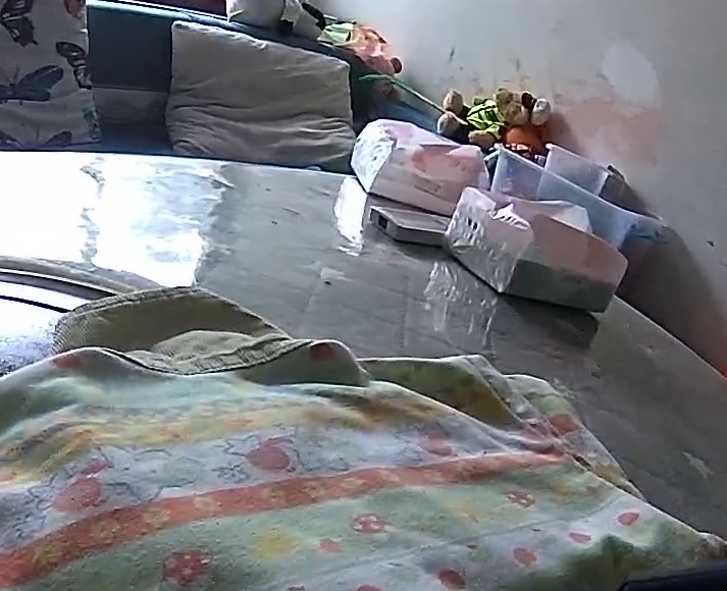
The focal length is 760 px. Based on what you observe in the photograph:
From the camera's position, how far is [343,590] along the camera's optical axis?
7.18 inches

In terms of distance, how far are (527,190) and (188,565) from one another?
188.6 centimetres

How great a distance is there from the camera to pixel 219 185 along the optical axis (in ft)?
1.895

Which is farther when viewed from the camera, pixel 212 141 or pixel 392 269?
pixel 212 141

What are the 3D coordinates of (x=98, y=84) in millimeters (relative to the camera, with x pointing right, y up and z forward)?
(-690, 611, 1950)

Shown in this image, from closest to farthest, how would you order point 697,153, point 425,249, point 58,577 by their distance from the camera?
point 58,577, point 425,249, point 697,153

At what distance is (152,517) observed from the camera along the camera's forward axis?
0.608 feet

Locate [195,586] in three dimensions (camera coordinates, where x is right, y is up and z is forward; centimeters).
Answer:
(-4.0, -7.0, 16.9)

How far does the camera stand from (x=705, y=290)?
1876 millimetres

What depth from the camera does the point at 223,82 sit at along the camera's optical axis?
2.107 metres

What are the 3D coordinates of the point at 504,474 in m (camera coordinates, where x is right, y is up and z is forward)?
(0.055, -0.065, 0.280)

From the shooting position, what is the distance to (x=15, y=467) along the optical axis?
0.633ft

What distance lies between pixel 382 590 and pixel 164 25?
2.102m

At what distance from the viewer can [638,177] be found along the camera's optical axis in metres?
2.038

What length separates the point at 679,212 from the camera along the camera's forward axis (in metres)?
1.946

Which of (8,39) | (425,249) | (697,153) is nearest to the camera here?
(425,249)

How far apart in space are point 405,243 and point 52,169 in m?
0.269

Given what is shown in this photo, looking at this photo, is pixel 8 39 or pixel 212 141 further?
pixel 212 141

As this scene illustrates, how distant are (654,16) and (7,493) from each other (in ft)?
7.297

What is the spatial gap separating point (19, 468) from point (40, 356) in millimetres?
99

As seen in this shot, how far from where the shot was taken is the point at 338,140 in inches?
86.71

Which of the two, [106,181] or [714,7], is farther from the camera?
[714,7]

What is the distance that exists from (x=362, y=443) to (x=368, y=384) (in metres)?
0.051
